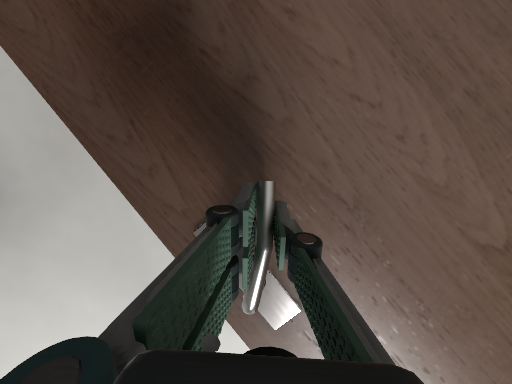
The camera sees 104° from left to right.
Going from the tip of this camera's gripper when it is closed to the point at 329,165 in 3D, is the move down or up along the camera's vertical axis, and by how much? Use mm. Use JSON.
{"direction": "up", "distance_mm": 56}

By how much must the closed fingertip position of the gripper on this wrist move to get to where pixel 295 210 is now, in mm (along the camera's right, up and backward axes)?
(38, 6, -52)

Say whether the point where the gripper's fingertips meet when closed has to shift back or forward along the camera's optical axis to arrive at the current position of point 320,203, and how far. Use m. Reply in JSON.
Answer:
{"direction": "forward", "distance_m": 0.048}

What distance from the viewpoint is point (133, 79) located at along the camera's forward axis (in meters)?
0.237

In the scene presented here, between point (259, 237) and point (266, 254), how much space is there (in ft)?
0.050

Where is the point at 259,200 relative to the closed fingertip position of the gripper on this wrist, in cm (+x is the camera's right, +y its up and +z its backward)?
(-0.4, 2.0, 0.5)

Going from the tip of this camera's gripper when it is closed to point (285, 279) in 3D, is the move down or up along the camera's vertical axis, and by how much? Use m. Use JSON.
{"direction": "down", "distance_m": 0.074}

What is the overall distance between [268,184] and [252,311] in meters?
0.111

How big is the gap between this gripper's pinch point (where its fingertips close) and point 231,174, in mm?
82

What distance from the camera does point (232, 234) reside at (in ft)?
0.378

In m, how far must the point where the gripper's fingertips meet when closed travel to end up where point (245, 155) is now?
0.090

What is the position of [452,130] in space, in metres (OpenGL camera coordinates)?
(0.203, 0.063, -0.205)

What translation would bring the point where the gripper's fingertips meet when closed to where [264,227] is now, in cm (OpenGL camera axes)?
(0.0, -0.3, 0.8)

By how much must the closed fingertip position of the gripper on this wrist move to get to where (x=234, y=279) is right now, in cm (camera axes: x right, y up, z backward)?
(-2.1, -2.8, 4.8)

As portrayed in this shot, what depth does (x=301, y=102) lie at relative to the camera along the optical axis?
21.9 centimetres

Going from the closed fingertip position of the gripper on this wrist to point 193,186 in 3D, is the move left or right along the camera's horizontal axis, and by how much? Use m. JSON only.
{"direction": "left", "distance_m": 0.081}

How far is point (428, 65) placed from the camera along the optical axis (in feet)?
0.670

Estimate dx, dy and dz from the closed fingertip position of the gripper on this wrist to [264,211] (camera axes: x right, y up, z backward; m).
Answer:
(0.000, 0.011, 0.008)

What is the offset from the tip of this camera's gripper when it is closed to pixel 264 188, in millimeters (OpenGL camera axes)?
(0, 30, 7)
